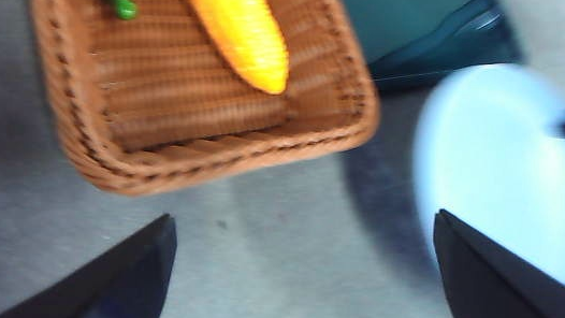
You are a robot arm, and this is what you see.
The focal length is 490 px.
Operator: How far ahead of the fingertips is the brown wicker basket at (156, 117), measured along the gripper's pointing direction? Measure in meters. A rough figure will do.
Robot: 0.19m.
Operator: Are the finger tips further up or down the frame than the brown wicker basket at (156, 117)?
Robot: Down.
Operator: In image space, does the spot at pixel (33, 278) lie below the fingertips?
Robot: Yes.
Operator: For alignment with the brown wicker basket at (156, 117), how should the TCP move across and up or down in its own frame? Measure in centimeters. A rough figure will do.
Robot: Left by 10cm; down by 4cm.
